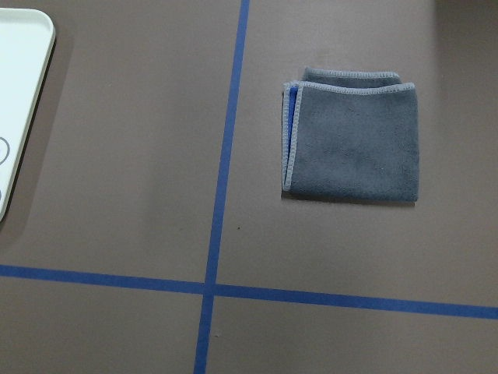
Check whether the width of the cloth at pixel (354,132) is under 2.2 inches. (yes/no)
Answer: No
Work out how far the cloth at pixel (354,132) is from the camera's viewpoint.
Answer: 13.7 inches from the camera.
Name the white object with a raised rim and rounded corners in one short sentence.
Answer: It looks like a white tray, only partly in view.
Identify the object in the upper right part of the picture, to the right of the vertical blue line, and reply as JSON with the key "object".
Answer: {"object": "folded cloth"}
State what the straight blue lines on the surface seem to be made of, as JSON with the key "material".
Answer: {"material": "adhesive tape"}
